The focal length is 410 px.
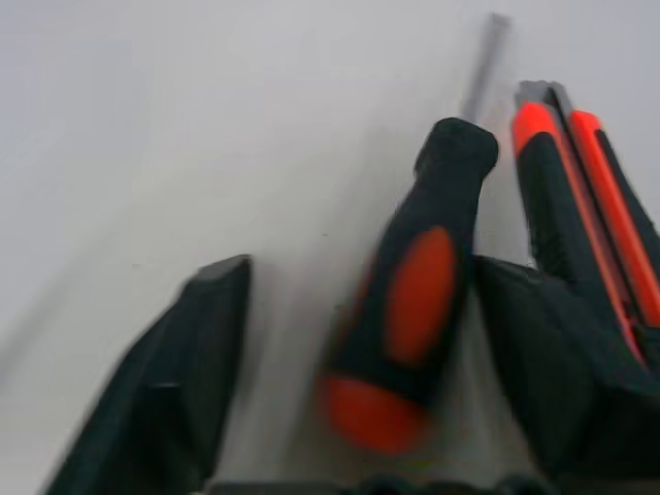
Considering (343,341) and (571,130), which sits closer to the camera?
(343,341)

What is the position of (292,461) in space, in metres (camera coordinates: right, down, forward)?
(-0.008, 0.044, 0.084)

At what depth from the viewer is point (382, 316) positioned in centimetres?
8.3

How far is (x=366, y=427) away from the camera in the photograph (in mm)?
77

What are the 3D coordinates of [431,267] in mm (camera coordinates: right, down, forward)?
(21, 4, 86)

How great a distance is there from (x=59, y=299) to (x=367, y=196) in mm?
80

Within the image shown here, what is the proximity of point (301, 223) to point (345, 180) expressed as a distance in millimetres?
19

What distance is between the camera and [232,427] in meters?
0.088

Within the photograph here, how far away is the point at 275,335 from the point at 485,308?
4.8 centimetres

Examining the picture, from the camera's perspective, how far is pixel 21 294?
0.304 ft

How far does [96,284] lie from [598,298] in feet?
0.352

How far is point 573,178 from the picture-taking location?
10.8cm

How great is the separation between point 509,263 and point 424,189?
0.088 ft

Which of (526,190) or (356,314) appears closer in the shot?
(356,314)

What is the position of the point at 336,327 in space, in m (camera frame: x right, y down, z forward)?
(0.002, 0.018, 0.097)

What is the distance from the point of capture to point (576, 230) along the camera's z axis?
0.090m

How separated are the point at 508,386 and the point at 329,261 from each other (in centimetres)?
4.9

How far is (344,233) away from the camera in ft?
0.356

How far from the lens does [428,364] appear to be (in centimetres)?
7.9

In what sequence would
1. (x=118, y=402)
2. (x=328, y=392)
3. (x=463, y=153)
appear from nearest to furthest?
(x=118, y=402)
(x=328, y=392)
(x=463, y=153)

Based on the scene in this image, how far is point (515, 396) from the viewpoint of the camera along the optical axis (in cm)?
7.8

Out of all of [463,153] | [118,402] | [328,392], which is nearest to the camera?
[118,402]

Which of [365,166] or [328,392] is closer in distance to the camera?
[328,392]
